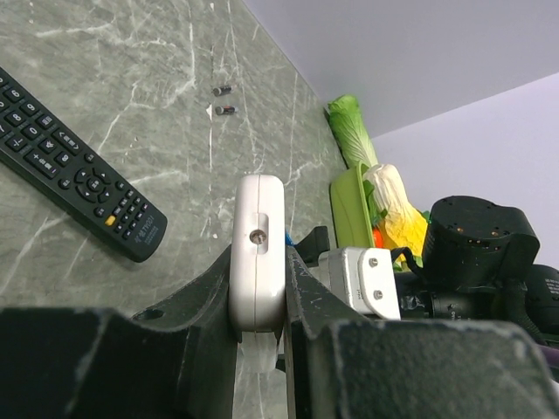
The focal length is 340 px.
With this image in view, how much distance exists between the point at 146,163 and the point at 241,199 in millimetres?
237

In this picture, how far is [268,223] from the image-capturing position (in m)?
0.107

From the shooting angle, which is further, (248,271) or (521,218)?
(521,218)

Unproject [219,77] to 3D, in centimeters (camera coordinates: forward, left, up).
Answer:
(47.0, 8.1, 18.5)

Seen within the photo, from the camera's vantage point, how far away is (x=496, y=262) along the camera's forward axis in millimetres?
246

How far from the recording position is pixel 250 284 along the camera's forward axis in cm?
9.6

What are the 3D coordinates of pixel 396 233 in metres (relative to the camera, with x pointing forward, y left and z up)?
(0.670, -0.233, -0.043)

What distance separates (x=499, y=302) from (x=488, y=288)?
0.013 m

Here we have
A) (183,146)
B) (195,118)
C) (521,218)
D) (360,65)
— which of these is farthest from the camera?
(360,65)

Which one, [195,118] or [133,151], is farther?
[195,118]

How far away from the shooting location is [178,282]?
31.4 cm

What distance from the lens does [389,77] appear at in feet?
2.680

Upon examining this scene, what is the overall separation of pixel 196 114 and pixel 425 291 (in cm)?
30.9

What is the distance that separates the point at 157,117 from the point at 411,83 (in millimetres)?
703

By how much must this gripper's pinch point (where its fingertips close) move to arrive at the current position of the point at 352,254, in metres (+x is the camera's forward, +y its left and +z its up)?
(0.062, -0.052, -0.009)

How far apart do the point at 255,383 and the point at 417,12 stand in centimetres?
78.8

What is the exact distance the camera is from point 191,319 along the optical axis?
7.1cm

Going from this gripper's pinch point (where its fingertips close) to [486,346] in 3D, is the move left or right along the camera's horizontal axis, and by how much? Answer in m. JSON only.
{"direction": "right", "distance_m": 0.027}

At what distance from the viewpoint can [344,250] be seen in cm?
21.1

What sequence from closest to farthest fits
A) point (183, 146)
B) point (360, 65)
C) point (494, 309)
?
1. point (494, 309)
2. point (183, 146)
3. point (360, 65)

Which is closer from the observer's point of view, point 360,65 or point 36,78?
point 36,78

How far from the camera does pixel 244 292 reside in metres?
0.094

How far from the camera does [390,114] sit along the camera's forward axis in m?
0.938

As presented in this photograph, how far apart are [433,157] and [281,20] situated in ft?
1.737

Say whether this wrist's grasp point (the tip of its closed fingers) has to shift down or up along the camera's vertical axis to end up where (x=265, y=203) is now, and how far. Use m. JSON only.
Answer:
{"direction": "up", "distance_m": 0.020}

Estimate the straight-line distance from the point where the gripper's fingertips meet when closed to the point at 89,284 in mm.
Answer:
163

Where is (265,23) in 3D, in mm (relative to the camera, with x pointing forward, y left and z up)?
(675, 26, 375)
